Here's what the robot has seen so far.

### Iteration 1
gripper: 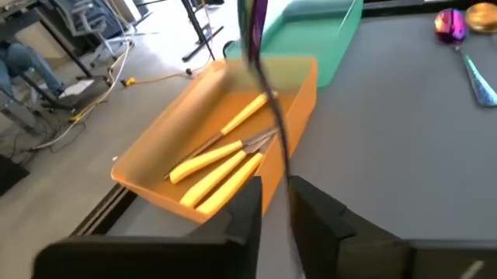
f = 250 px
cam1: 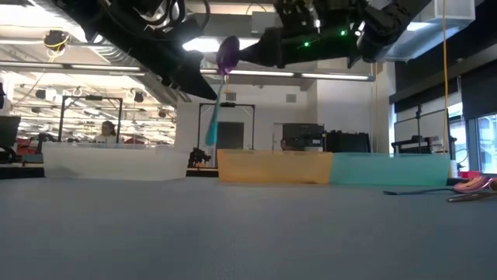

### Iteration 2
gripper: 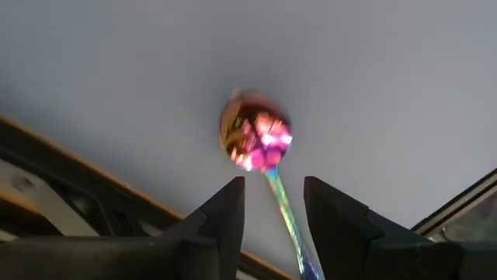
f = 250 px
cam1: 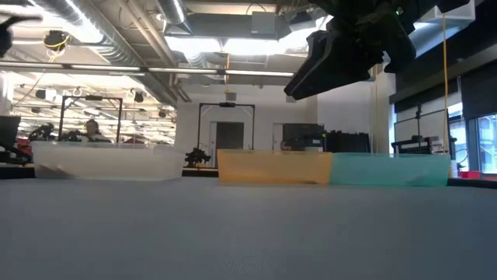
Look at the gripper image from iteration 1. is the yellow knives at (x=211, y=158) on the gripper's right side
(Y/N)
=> N
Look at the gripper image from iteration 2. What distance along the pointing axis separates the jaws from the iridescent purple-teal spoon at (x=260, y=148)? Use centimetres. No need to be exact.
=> 6 cm
